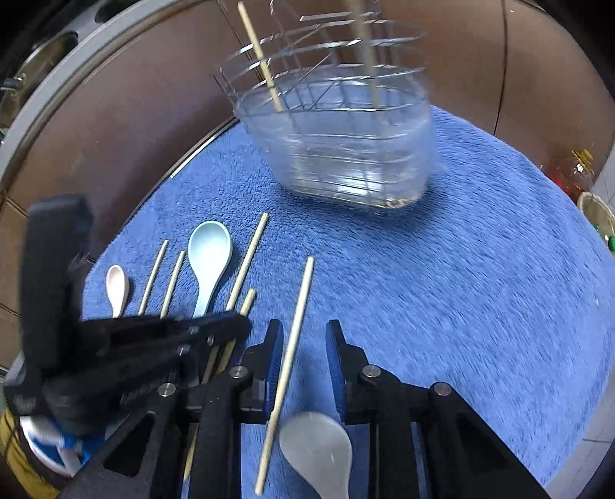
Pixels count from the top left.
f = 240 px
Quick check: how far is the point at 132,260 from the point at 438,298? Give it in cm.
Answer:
36.0 centimetres
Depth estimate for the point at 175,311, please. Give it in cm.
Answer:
20.7 centimetres
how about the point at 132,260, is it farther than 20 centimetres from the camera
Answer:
yes
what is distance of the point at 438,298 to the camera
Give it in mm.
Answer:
142 millimetres
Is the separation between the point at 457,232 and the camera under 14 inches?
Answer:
yes
